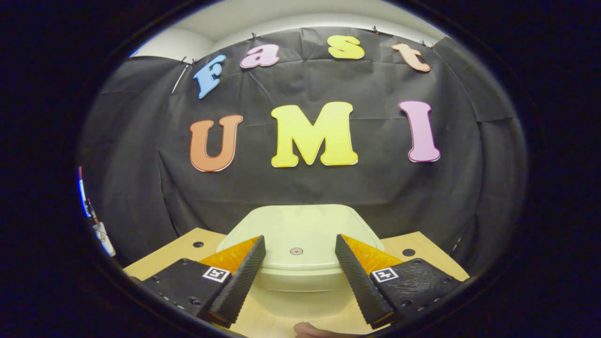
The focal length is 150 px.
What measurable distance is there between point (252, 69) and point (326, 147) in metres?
0.63

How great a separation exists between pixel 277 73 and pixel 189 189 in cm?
81.8

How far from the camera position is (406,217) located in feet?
1.72

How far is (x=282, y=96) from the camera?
0.58 m

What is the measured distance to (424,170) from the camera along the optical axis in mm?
475

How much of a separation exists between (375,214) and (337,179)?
239 mm

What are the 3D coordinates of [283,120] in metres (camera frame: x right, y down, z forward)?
(-0.082, -0.257, 0.593)

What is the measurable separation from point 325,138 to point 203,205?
2.296 feet

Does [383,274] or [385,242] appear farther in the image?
[385,242]

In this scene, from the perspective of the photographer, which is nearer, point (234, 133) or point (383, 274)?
point (383, 274)

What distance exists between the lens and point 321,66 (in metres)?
0.53

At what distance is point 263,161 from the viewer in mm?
613

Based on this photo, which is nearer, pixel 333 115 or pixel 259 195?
pixel 333 115

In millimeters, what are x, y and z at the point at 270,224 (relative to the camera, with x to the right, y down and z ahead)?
(-52, 92, 226)

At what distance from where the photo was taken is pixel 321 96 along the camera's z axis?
56.0cm

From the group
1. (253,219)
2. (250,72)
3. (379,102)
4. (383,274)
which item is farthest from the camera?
(250,72)

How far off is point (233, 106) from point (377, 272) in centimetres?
80.0

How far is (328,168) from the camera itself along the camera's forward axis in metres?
0.58

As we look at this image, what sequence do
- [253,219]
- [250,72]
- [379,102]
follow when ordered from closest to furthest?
1. [253,219]
2. [379,102]
3. [250,72]

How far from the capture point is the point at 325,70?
53.2 cm

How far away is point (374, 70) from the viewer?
476 mm

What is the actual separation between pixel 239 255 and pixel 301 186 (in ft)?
1.65

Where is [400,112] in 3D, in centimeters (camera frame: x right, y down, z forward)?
(41.2, -29.5, 48.0)
